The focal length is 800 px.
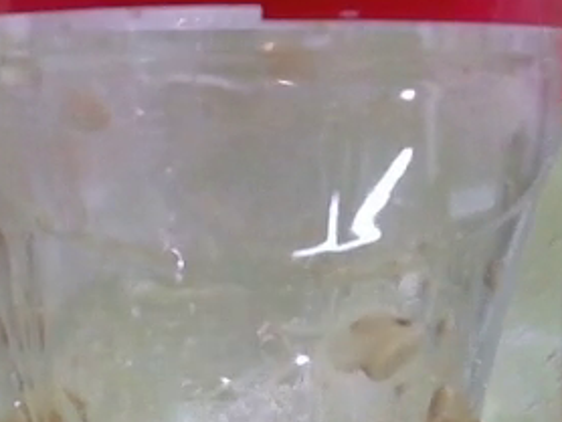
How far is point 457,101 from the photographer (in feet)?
0.208

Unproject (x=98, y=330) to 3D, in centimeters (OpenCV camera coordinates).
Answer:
(-1.4, 0.9, 6.1)

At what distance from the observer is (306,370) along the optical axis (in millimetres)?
61

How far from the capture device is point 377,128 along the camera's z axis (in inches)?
2.40

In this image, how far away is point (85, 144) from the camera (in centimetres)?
5.9

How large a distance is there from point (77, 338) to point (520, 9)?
0.044 meters

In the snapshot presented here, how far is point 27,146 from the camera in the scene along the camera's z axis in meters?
0.061

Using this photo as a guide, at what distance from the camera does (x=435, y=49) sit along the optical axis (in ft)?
0.200

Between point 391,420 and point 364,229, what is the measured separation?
0.015m

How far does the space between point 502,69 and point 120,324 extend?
37mm

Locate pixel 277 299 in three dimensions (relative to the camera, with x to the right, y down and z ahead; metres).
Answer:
(0.000, 0.007, 0.061)

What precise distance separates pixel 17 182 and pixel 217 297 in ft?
0.060

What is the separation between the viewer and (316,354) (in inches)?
2.42

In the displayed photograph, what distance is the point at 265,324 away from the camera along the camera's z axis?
6.1cm

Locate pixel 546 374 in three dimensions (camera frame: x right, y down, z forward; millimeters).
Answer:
(65, 40, 202)

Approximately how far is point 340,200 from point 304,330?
1.0cm

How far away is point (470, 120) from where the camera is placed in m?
0.064
